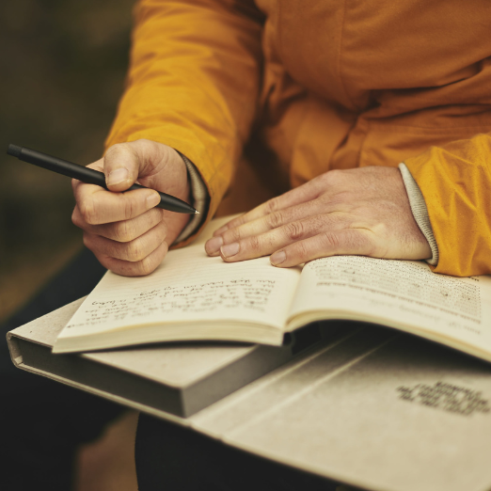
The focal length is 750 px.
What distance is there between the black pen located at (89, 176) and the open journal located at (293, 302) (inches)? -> Somewhere around 6.9 in.
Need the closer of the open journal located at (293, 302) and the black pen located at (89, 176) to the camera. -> The open journal, it seems.
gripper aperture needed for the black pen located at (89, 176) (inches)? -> About 0.3 in.
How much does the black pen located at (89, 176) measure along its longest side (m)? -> It's 0.137 m long.
